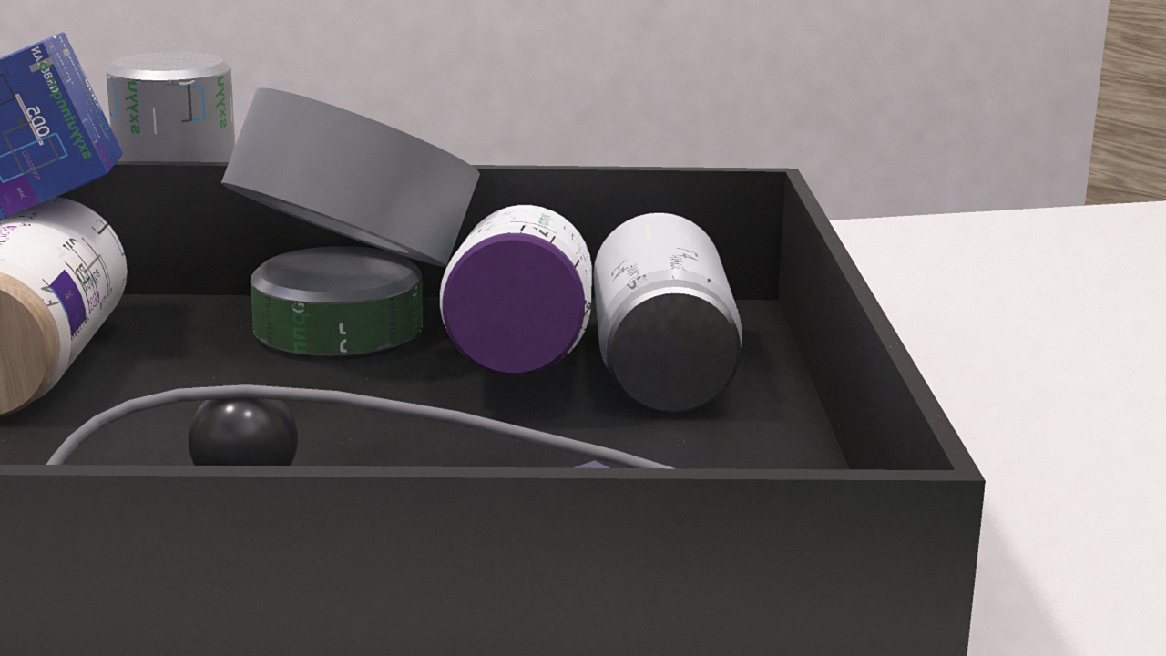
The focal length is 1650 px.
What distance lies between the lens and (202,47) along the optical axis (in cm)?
126.3

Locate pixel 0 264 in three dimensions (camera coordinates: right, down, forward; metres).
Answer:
(-0.252, -0.027, 0.711)

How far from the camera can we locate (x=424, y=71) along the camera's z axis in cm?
131.3

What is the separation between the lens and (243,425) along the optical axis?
63.5 cm

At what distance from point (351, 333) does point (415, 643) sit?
29.5 centimetres

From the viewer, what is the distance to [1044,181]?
1.492 meters

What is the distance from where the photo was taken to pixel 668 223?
2.637ft

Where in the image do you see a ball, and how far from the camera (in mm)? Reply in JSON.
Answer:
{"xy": [243, 433], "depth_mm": 634}

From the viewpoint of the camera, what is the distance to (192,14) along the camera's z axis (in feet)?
4.110

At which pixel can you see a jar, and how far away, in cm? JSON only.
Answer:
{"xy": [666, 313], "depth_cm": 71.9}

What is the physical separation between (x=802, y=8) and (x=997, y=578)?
33.55 inches

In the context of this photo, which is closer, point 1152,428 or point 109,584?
point 109,584

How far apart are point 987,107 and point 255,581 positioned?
3.548 ft

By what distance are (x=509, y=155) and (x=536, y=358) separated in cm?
65.9

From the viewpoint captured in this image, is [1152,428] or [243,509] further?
[1152,428]

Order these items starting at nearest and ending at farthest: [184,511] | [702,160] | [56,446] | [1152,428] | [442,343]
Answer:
[184,511], [56,446], [1152,428], [442,343], [702,160]

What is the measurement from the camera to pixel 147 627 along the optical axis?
51.7 centimetres

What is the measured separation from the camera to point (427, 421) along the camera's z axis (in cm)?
73.0

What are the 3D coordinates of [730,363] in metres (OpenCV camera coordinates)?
(0.065, 0.016, 0.727)
